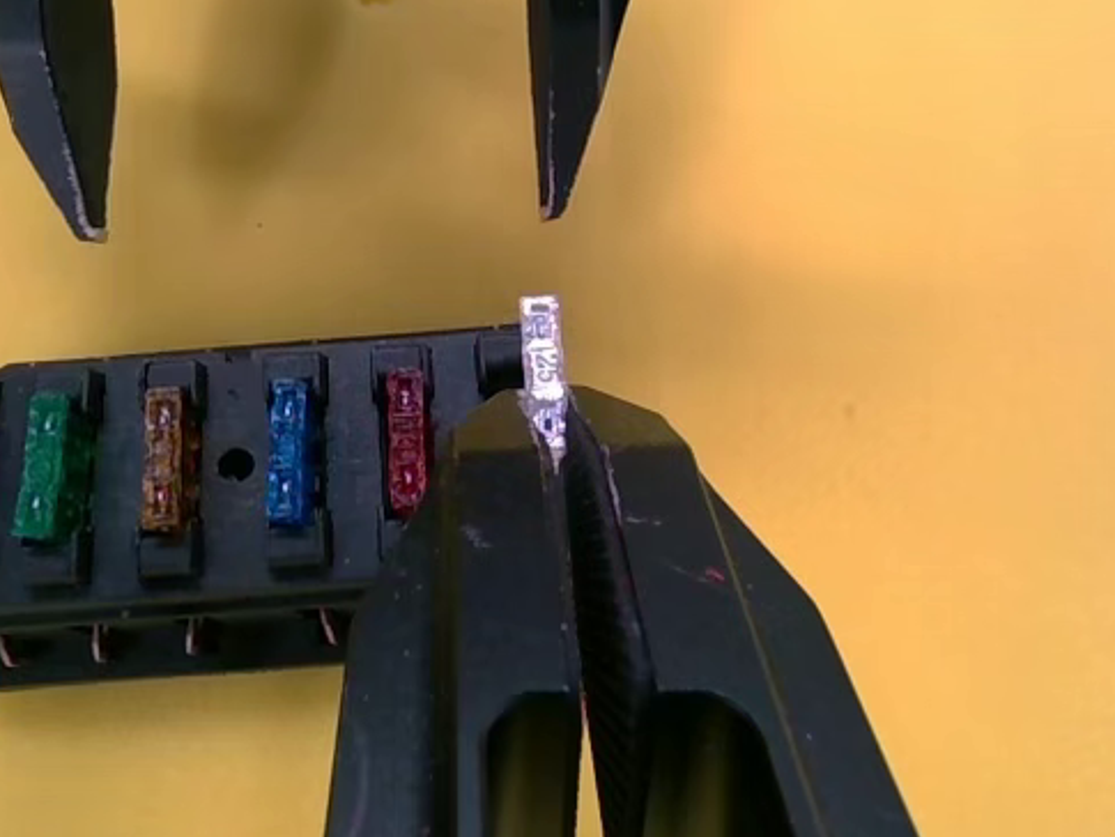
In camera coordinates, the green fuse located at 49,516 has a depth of 11.3 centimeters.
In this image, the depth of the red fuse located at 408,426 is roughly 11.6 centimeters.
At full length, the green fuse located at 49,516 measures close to 1.9 centimeters.
